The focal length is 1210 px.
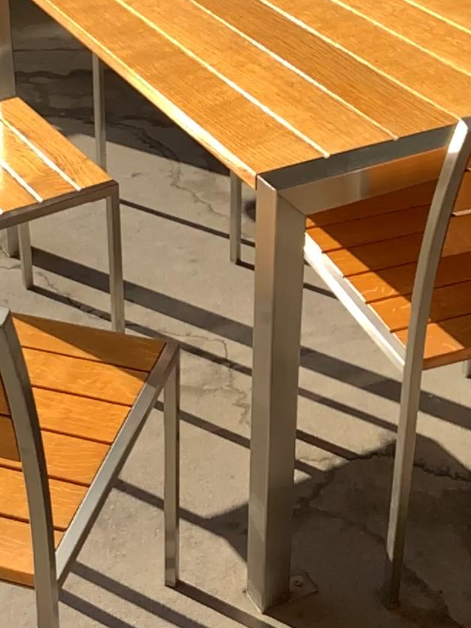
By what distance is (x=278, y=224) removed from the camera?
1.88m

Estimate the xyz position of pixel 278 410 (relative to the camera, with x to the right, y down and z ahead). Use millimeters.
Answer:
(71, 160, 2080)

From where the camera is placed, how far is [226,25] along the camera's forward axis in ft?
6.45

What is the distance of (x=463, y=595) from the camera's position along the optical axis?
196cm

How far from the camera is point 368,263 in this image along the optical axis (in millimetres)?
1957

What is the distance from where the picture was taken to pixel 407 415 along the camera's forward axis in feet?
5.80

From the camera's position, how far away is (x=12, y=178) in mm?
2083

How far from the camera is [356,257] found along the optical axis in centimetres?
197

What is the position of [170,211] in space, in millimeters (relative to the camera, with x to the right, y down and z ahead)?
(-160, -250, 2967)

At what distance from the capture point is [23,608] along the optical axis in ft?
6.32

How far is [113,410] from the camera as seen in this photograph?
162 centimetres

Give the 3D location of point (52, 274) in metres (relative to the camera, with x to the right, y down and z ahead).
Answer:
(-0.41, -0.09, 2.73)
